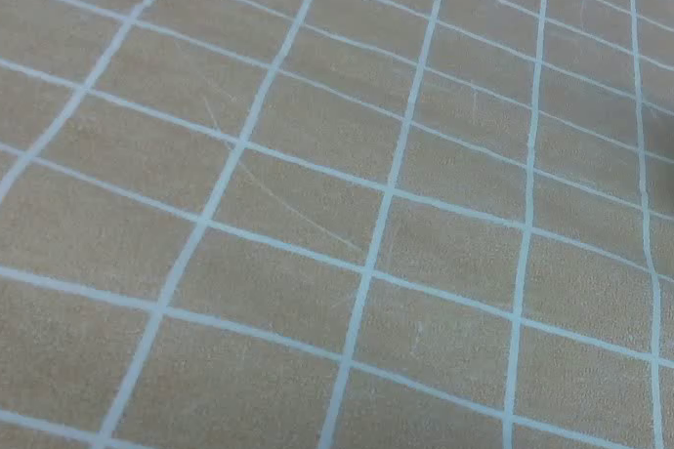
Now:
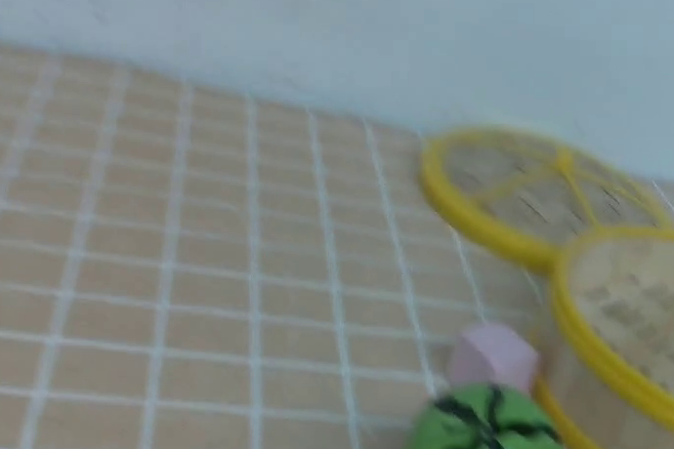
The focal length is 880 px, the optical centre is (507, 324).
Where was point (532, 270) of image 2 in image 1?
out of view
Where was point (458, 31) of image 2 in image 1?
out of view
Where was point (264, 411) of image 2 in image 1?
[545, 63]
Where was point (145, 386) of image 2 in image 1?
[429, 0]
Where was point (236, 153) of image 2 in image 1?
out of view
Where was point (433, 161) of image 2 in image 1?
out of view
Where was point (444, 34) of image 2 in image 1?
out of view
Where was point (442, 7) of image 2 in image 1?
out of view
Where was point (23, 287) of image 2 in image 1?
out of view
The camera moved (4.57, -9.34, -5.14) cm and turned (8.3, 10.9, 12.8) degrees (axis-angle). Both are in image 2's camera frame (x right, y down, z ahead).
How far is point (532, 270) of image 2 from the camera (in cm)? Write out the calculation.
In image 1: out of view, so can't triangulate
Estimated depth ≈ 64.8 cm
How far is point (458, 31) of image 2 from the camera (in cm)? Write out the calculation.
In image 1: out of view, so can't triangulate
Estimated depth ≈ 73.7 cm
